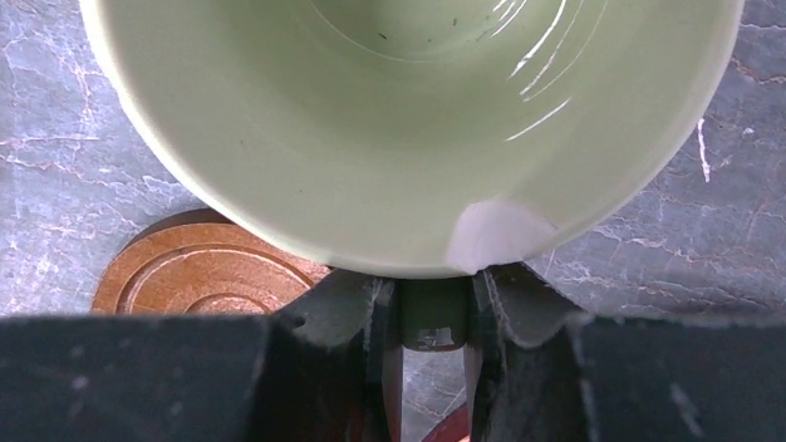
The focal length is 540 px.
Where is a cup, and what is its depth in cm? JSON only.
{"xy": [412, 35], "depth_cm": 15.9}
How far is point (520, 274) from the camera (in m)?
0.095
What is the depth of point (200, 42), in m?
0.093
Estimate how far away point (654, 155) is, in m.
0.088
